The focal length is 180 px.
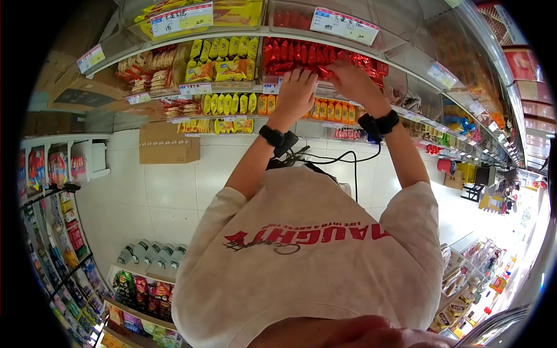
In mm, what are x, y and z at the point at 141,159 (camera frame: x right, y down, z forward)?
(-1211, -153, 1055)

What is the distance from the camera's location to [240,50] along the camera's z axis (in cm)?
44.3

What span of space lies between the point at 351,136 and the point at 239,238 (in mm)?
1095

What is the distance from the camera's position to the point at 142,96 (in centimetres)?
38.0

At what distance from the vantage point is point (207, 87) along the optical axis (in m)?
0.43

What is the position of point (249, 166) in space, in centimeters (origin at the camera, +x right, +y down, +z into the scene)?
(-9.2, -2.6, 38.8)

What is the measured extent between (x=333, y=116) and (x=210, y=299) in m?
0.83

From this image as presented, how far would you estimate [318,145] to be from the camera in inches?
61.81

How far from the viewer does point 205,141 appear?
4.491 ft

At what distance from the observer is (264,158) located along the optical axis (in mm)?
405

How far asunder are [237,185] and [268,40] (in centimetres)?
41.5

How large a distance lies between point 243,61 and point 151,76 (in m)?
0.33

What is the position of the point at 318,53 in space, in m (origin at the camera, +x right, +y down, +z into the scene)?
(0.082, -0.367, 0.429)

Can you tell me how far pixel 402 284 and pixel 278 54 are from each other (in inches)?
22.50

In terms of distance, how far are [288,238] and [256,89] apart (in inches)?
18.72

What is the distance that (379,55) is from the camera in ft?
0.94

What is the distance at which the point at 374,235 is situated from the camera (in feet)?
0.85

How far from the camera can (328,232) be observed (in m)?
0.28
